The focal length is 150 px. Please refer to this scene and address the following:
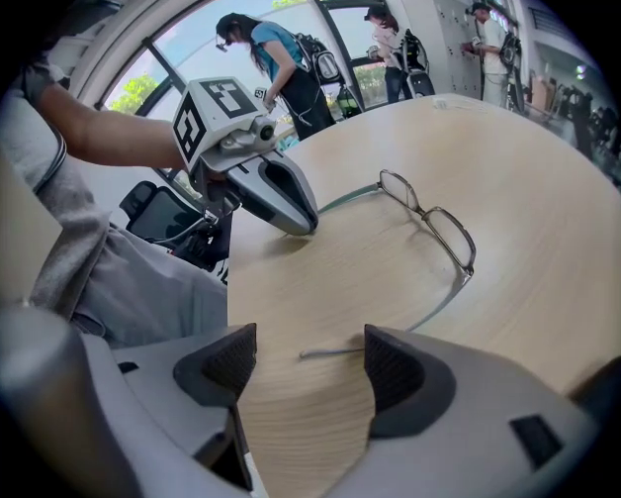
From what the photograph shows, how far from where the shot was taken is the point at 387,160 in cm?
21.4

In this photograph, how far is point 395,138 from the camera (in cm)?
24.4

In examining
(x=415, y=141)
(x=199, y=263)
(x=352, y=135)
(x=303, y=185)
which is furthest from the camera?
(x=199, y=263)

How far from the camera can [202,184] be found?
0.473 feet

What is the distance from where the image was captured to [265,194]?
5.79 inches

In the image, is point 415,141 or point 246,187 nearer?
point 246,187

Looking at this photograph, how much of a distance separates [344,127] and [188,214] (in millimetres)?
1442

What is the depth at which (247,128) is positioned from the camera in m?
0.14

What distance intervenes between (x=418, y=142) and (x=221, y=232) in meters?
1.22

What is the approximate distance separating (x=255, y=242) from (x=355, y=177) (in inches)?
7.51

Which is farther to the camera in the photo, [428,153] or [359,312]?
[428,153]

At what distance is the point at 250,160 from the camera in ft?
0.49

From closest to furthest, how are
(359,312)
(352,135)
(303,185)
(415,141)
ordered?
1. (359,312)
2. (303,185)
3. (415,141)
4. (352,135)

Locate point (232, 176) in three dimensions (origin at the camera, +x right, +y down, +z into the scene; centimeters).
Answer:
(-7.9, -7.4, 13.6)

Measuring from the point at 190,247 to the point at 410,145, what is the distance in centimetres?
125.3

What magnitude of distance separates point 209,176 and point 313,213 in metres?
0.13

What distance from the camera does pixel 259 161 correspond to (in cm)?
15.6

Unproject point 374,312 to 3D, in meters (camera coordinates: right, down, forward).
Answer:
(0.053, 0.052, 0.114)

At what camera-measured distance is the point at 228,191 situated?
0.506 feet

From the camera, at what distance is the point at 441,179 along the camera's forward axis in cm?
15.2

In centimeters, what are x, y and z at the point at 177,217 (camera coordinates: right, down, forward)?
(-115.4, -28.6, 104.0)

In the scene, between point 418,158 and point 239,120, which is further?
point 418,158

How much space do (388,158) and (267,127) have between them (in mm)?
193
